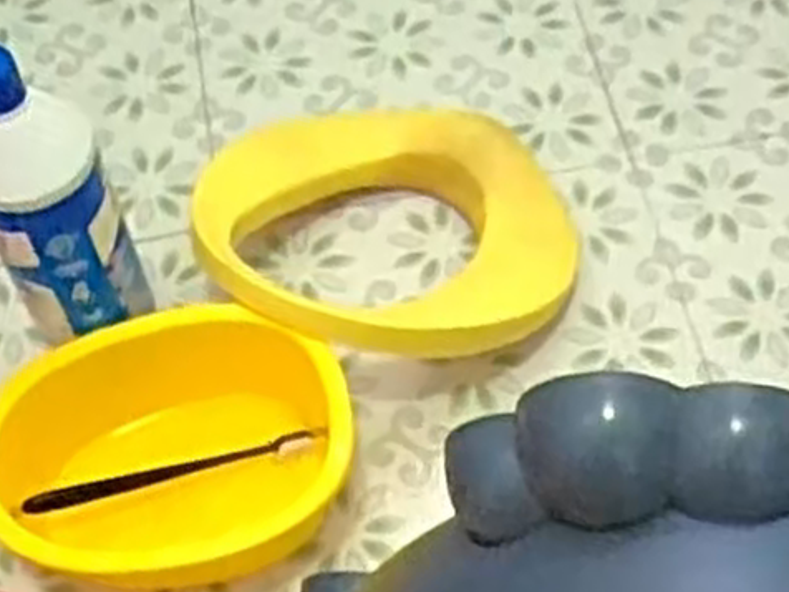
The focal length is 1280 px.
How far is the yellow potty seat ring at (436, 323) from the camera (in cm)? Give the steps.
Edges: (190, 230), (576, 230)
Actual size: about 25.0 cm
Size in pixels = 576 - 190 = 386 px
Depth = focal length * actual size / size in pixels = 1280 * 25.0 / 386 = 82.9 cm
